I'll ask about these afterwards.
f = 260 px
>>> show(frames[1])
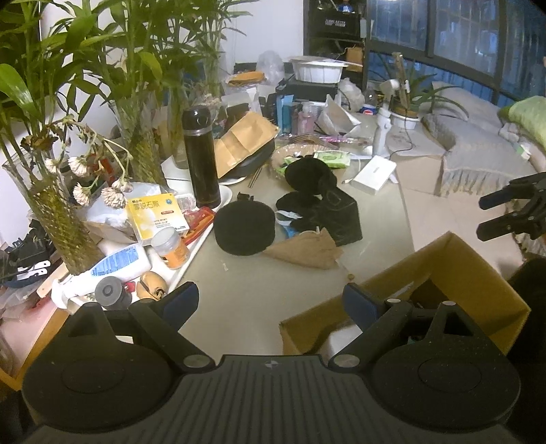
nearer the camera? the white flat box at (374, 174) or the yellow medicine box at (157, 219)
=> The yellow medicine box.
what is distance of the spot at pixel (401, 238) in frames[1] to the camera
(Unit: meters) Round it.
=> Approximately 0.52 meters.
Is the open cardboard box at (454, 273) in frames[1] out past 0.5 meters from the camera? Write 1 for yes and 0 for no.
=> 0
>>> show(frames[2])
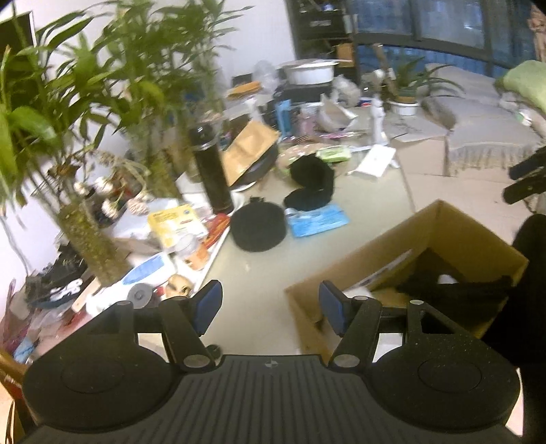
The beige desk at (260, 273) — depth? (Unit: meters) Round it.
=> Approximately 0.49 meters.
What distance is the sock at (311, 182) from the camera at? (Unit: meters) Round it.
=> Approximately 0.63 meters.
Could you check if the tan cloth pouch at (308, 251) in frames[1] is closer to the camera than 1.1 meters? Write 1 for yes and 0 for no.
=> 1
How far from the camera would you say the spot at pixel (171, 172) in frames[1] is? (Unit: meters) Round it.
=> Approximately 0.73 meters.
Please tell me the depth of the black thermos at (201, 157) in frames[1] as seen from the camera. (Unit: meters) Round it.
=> Approximately 0.52 meters.
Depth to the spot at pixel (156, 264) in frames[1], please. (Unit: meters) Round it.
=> Approximately 0.46 meters.
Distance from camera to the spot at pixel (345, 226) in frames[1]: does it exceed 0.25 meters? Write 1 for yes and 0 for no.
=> 1
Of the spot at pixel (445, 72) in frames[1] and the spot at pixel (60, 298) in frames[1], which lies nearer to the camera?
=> The spot at pixel (60, 298) in frames[1].
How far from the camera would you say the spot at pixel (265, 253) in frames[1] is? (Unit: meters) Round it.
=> Approximately 0.49 meters.
